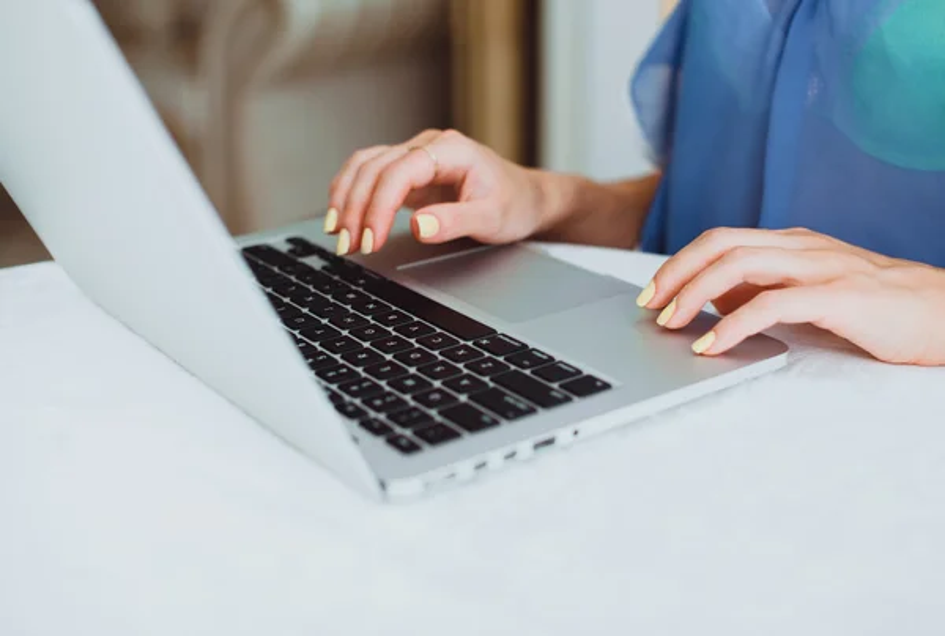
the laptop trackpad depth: 0.995 m
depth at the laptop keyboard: 0.875 m
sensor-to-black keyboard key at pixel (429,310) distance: 0.939 m
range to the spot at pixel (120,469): 0.790 m
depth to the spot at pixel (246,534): 0.741 m
